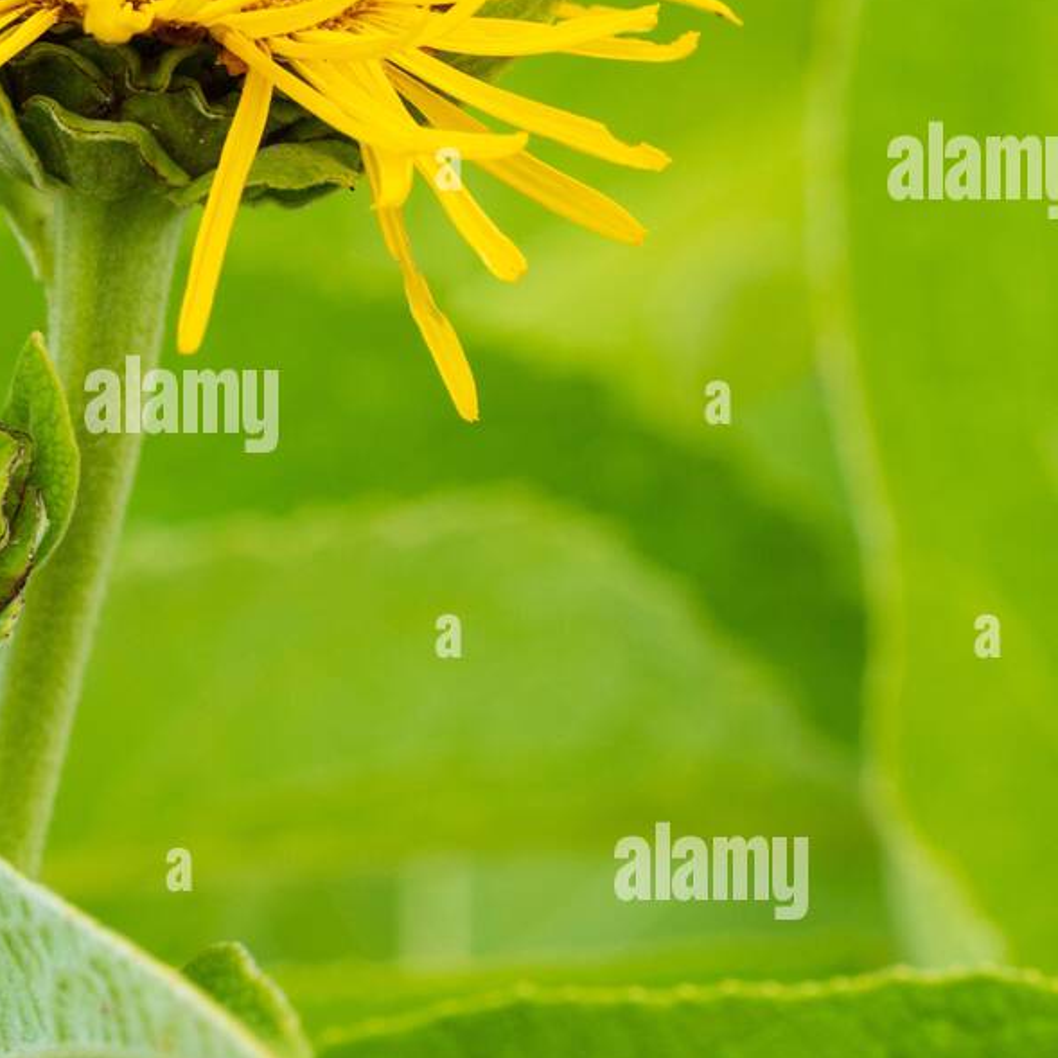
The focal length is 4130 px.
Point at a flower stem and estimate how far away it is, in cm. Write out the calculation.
Pixel: (74, 577)
Edge pixels: (9, 861), (130, 198)
Apparent size = √((130 - 9)² + (861 - 198)²) = 674 px
Real size ≈ 4.4 cm
Depth = focal length × real size / apparent size = 4130 × 4.4 / 674 = 27.0 cm
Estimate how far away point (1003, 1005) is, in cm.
30.8
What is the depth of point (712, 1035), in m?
0.322
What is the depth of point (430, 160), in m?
0.246
